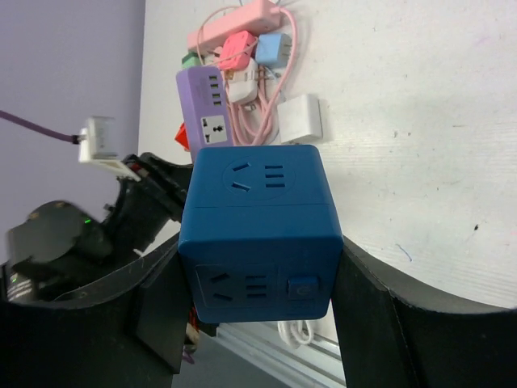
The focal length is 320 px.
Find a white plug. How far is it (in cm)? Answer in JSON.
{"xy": [299, 113], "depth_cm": 41.7}
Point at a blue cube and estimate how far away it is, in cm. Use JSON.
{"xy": [261, 242], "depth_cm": 10.9}
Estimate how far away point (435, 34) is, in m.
0.334
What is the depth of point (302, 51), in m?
0.451
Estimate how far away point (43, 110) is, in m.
0.668
